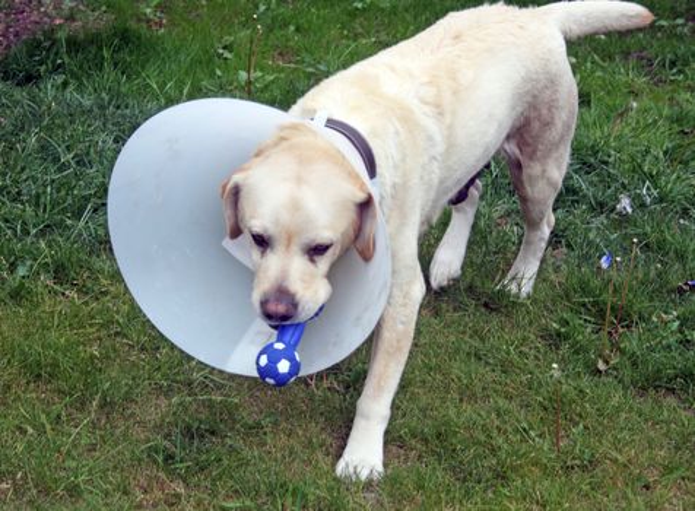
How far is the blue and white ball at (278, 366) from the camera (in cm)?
308.0
